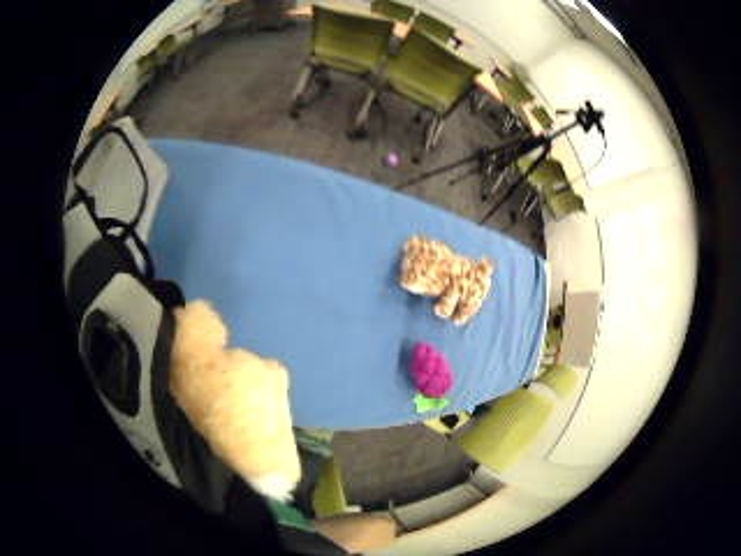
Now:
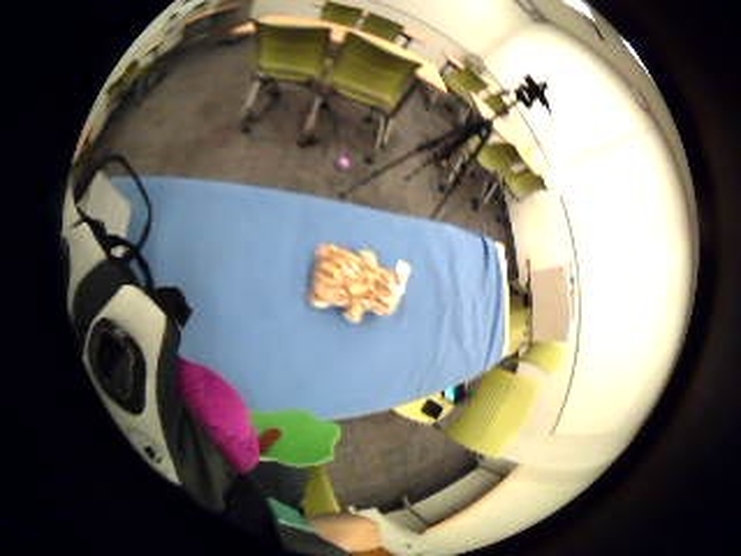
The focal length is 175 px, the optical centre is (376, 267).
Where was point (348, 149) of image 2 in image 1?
[397, 147]
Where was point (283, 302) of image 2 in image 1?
[368, 301]
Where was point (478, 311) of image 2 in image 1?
[524, 328]
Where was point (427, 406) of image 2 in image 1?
[447, 416]
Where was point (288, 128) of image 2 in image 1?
[337, 119]
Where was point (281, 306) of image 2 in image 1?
[365, 306]
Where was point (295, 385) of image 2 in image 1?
[365, 392]
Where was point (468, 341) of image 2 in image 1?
[513, 357]
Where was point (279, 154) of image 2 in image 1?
[327, 142]
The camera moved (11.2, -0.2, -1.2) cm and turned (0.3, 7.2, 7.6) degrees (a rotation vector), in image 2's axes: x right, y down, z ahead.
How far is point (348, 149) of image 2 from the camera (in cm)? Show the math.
Match in image 1: (397, 147)
Lens distortion: too large to triangulate
Estimated depth ~ 127.1 cm
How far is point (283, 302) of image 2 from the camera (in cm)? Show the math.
Match in image 1: (368, 301)
Lens distortion: too large to triangulate
Estimated depth ~ 25.3 cm
